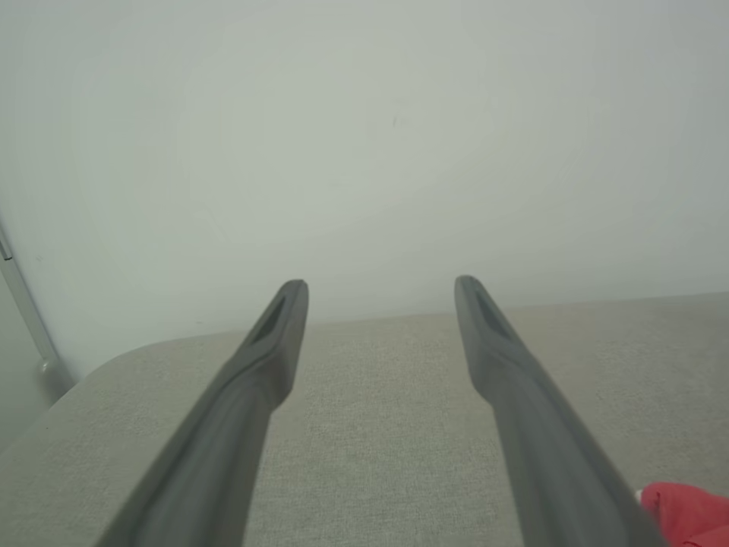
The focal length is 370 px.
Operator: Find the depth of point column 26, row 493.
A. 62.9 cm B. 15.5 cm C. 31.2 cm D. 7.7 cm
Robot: C.
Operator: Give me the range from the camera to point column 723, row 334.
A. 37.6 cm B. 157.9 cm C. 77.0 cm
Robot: A.
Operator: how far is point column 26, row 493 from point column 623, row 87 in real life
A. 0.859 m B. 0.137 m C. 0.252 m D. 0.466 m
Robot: A.
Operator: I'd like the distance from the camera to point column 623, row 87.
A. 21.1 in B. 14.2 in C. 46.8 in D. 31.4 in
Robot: A.
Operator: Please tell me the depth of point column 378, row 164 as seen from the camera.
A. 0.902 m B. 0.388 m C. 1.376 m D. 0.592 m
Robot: D.
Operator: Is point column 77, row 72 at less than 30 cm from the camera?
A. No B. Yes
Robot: A.
